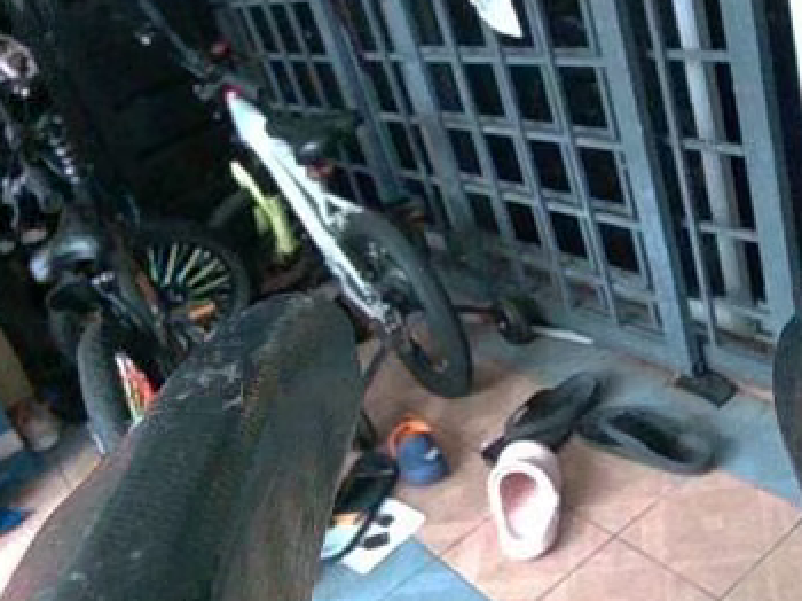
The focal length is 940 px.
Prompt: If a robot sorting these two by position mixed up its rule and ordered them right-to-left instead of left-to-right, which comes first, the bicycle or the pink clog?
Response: The pink clog.

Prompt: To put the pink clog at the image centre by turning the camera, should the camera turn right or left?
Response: Right.

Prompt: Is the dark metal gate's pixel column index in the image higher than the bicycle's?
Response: Yes.

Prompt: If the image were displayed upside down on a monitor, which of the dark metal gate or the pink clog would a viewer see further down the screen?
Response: The dark metal gate.

